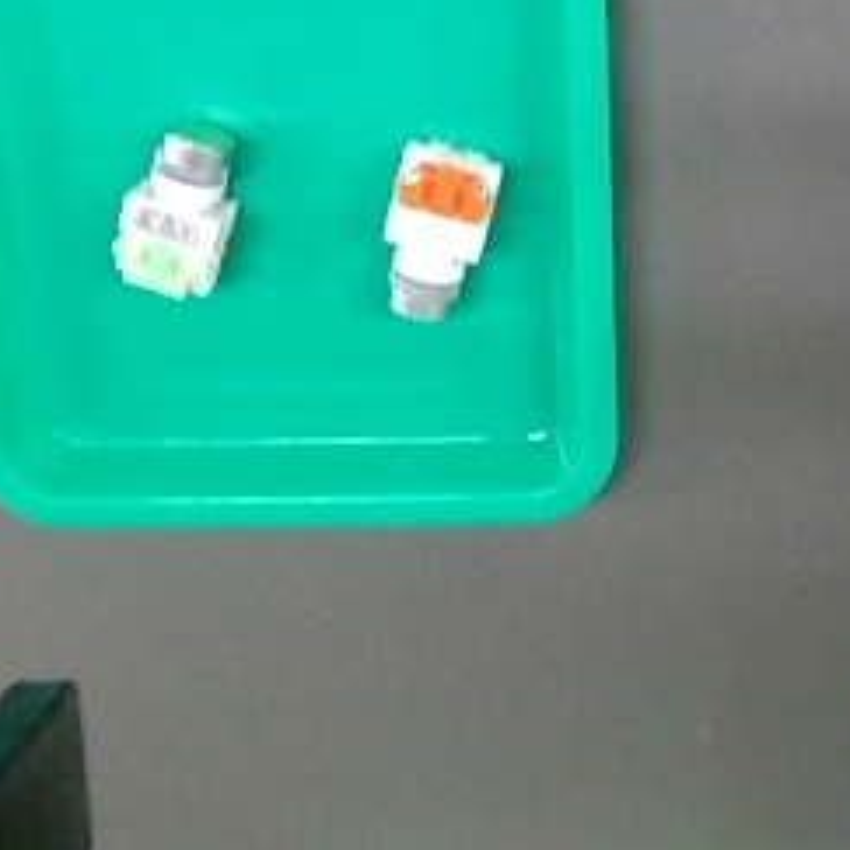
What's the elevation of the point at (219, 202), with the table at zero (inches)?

0.7 in.

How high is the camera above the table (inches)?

20.0 in.

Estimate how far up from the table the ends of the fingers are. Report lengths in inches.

14.7 in.

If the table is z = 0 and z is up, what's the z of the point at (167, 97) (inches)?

0.0 in.

